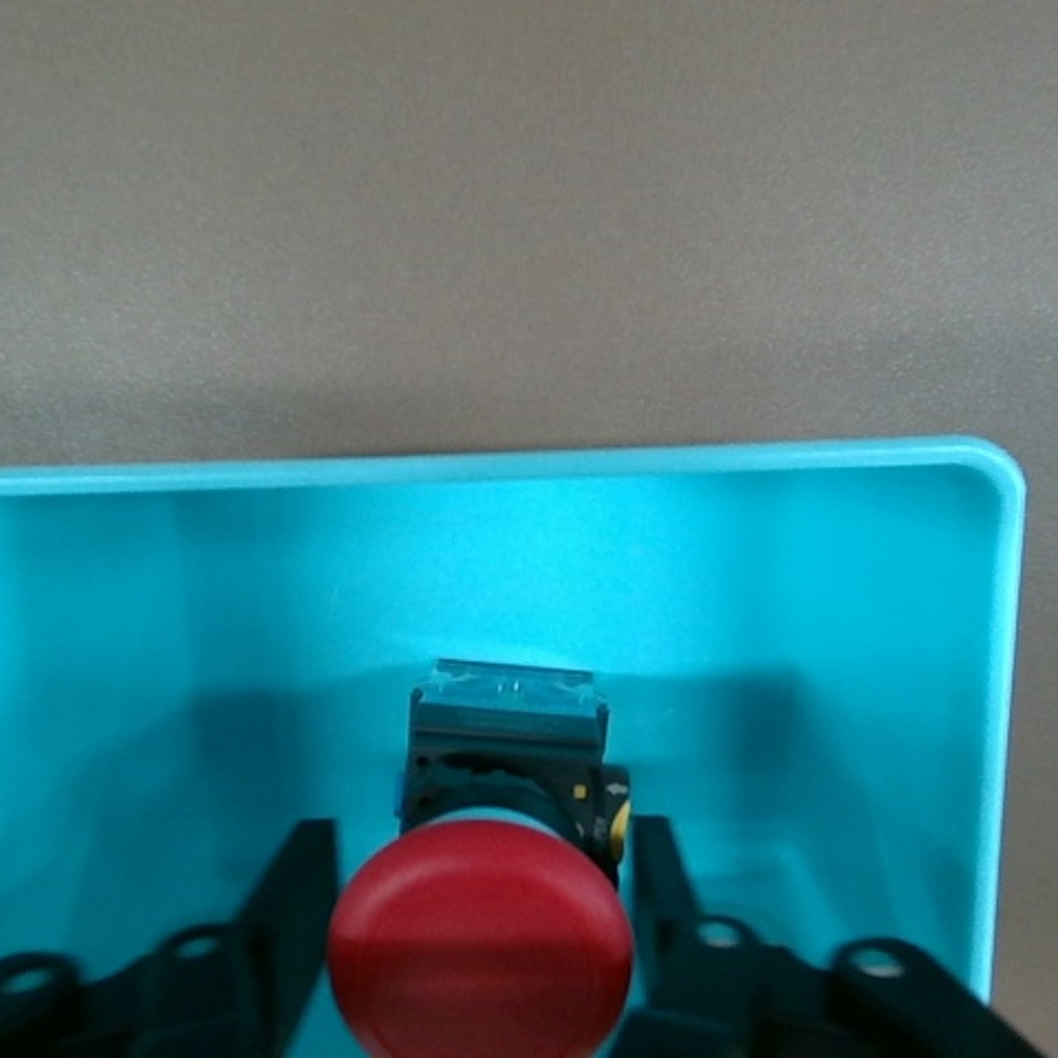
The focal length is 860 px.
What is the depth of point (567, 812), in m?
0.136
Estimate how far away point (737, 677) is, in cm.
18.1
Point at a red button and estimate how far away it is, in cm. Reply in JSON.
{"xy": [479, 935], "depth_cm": 10.7}
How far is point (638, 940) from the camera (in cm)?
13.8
